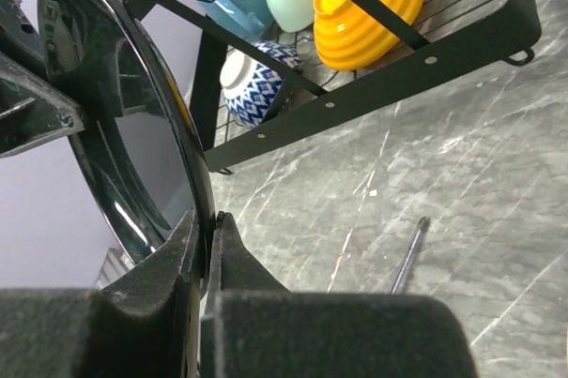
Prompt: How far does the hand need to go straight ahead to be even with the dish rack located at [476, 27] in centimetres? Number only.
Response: 16.6

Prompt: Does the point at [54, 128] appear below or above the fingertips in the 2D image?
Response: above

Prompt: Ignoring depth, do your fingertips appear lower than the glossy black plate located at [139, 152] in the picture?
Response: yes

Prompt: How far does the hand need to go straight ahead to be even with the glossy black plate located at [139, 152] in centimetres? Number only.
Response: 4.7

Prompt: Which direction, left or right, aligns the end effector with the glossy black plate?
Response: left

